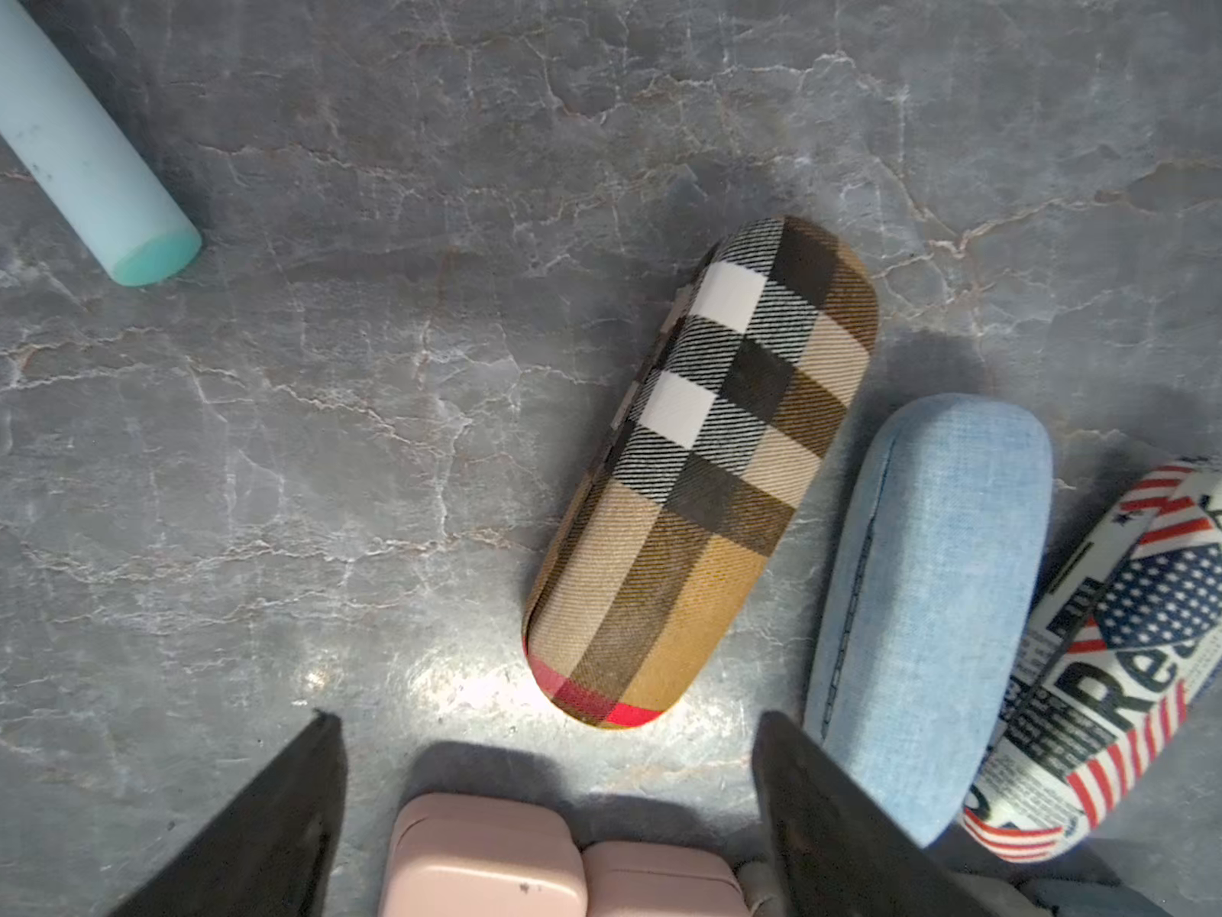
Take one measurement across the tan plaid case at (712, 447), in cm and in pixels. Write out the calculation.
Real size ≈ 15.7 cm
Edge pixels: (573, 718), (826, 230)
Apparent size = √((826 - 573)² + (718 - 230)²) = 550 px
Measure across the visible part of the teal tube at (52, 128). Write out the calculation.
Real size ≈ 2.4 cm
Edge pixels: (17, 156), (94, 96)
Apparent size = √((94 - 17)² + (156 - 96)²) = 98 px
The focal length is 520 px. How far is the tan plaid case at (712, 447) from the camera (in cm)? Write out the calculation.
Distance from the camera = focal length · real size / apparent size = 520 · 15.7 / 550 = 14.8 cm
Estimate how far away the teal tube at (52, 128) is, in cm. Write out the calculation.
Distance from the camera = focal length · real size / apparent size = 520 · 2.4 / 98 = 12.7 cm
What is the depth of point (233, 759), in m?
0.186
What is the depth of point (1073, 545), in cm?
20.7
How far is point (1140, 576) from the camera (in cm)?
18.1
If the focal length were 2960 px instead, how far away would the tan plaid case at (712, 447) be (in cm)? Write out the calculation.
Distance from the camera = focal length · real size / apparent size = 2960 · 15.7 / 550 = 84.5 cm
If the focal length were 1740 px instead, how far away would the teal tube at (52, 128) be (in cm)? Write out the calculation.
Distance from the camera = focal length · real size / apparent size = 1740 · 2.4 / 98 = 42.6 cm
